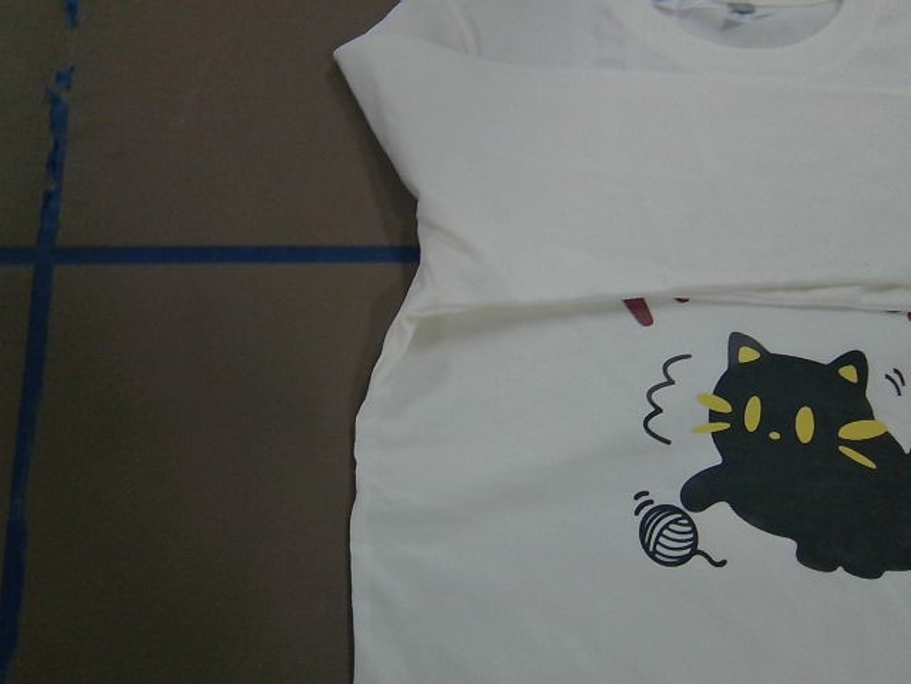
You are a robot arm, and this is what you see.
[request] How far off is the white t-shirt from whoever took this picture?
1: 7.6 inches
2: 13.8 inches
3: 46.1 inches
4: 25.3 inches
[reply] 2
